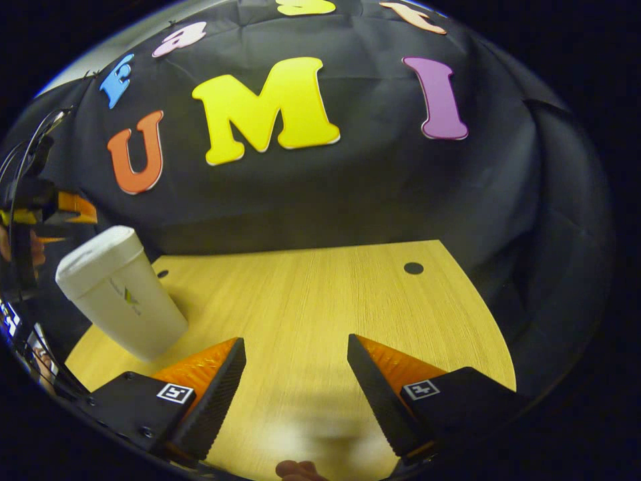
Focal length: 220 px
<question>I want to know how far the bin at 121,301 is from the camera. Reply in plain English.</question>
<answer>From where the picture was taken, the bin at 121,301 is about 24.0 cm away.</answer>
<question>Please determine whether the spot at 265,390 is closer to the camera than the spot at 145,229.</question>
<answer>Yes</answer>
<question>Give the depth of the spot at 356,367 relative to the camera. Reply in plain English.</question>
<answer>The spot at 356,367 is at a depth of 12.2 cm.</answer>
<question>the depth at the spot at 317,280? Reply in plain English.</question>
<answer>The distance between the lens and the spot at 317,280 is 52.2 cm.</answer>
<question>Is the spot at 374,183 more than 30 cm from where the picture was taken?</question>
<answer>Yes</answer>
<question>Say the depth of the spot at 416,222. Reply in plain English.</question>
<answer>Measured from the camera, the spot at 416,222 is 57.4 cm away.</answer>
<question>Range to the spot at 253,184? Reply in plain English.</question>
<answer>The z-distance from the camera to the spot at 253,184 is 52.5 cm.</answer>
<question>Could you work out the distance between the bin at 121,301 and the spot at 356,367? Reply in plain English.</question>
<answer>distance from the bin at 121,301 to the spot at 356,367 is roughly 39.7 cm</answer>
